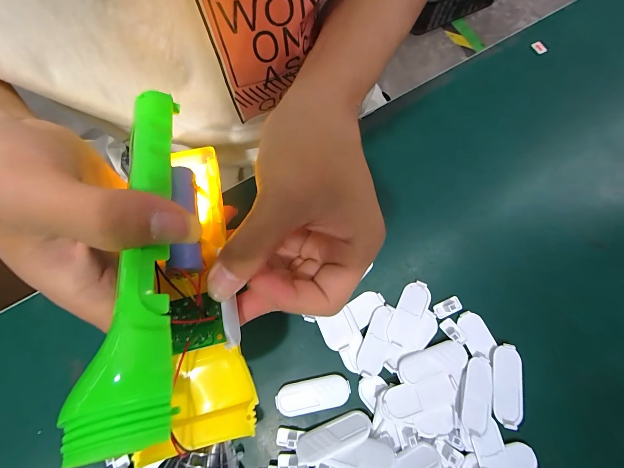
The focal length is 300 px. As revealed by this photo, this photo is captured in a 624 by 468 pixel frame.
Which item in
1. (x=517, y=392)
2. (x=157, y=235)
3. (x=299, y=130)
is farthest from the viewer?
(x=517, y=392)

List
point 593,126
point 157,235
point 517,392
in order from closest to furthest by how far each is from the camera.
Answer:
1. point 157,235
2. point 517,392
3. point 593,126

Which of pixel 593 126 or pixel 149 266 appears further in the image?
pixel 593 126

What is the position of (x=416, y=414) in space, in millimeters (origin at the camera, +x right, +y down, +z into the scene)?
(67, 116, 192)

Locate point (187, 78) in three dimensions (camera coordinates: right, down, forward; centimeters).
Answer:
(-8.8, -11.0, 21.2)

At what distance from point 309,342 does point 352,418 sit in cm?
5.6

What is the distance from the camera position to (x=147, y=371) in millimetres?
90

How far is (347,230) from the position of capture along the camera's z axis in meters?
0.146

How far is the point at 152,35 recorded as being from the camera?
18.2 cm

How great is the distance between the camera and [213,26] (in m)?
0.179

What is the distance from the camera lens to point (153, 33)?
181 millimetres

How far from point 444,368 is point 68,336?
0.260m

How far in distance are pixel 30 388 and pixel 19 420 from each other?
0.068ft

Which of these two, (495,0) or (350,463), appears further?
(495,0)

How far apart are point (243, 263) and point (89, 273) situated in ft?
0.203

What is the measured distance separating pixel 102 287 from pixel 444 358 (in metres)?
0.206

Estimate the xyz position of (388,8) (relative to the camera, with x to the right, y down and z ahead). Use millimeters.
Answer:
(52, -153, 203)

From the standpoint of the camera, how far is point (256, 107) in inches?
10.00

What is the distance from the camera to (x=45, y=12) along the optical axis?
0.161 m

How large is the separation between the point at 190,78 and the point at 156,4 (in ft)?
0.158

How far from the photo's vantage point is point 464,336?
21.1 cm

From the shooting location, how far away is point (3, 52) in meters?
0.156

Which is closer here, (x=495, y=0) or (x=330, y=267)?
(x=330, y=267)
